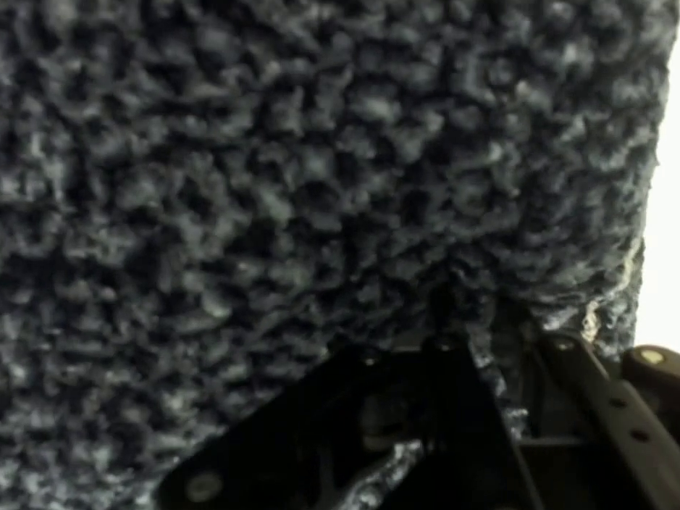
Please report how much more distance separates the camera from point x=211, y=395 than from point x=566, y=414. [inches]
About 2.0 inches
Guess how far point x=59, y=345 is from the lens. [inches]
About 5.8 inches
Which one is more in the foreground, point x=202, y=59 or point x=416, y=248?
Point x=202, y=59
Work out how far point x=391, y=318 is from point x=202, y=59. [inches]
About 3.1 inches
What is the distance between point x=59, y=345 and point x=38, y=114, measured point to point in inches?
About 2.4 inches
